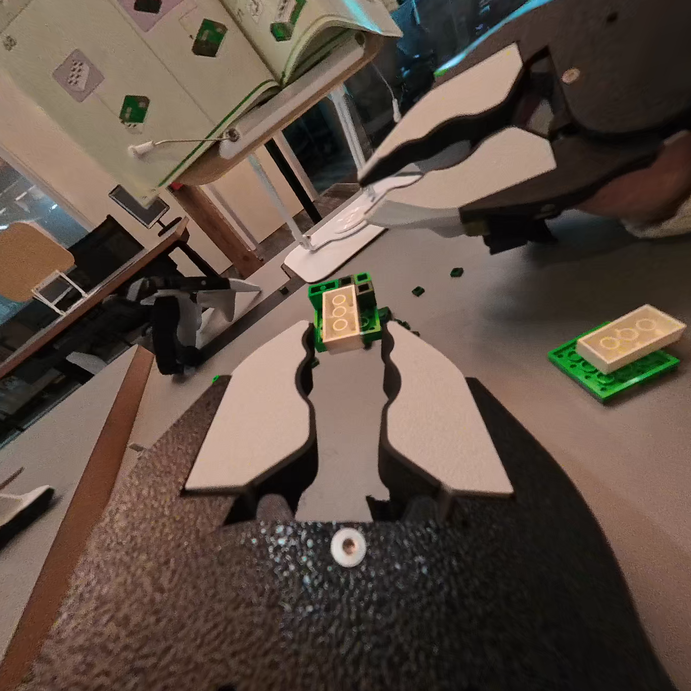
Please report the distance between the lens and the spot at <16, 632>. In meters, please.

0.18 metres

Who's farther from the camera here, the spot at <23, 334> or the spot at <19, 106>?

the spot at <23, 334>

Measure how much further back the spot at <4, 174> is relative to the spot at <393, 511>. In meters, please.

2.51 metres

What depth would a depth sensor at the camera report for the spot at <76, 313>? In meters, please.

1.34 metres

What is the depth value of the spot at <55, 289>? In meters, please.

1.45 metres

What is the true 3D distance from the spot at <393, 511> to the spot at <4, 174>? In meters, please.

4.36 metres

